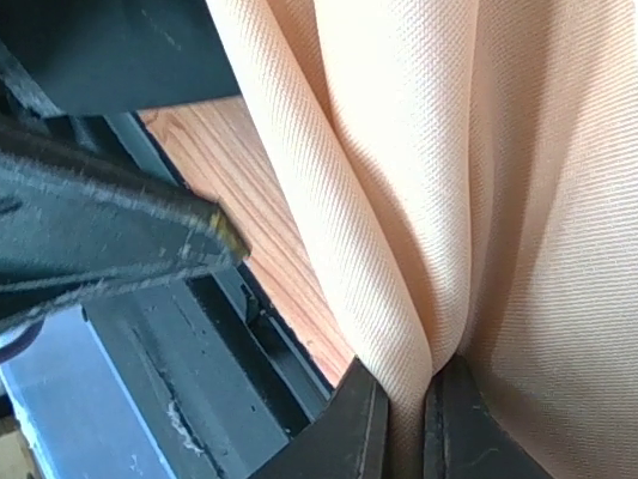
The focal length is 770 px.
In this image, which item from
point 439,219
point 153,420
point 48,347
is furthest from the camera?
point 48,347

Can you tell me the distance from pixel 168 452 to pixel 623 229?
28.1cm

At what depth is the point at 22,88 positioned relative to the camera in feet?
0.628

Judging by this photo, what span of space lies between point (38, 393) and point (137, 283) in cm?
55.4

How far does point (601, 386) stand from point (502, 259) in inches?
1.06

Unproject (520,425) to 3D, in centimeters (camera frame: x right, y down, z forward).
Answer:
(3.8, 3.5, 14.1)

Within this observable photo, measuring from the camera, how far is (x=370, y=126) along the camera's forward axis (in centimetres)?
11.6

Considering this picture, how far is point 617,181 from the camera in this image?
0.355 ft

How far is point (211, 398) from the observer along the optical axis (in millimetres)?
290

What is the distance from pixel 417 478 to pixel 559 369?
0.034 m

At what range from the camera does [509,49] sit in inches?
4.55

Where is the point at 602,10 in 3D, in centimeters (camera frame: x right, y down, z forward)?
(3.9, -3.1, 10.4)

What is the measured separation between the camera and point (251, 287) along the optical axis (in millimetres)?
269

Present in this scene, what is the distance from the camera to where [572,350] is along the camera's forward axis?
124mm

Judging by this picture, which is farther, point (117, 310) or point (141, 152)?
point (117, 310)

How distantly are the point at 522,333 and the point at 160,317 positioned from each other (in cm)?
20.6

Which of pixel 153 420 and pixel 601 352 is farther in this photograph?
pixel 153 420

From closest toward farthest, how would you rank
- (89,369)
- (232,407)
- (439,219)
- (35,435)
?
(439,219) → (232,407) → (89,369) → (35,435)

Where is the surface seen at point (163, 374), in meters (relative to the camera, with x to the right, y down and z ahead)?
(-0.063, 0.056, 0.324)

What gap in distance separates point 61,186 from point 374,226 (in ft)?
0.162

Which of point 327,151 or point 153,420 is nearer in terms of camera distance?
point 327,151

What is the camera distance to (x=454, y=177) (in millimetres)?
114

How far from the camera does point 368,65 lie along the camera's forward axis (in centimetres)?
11.2
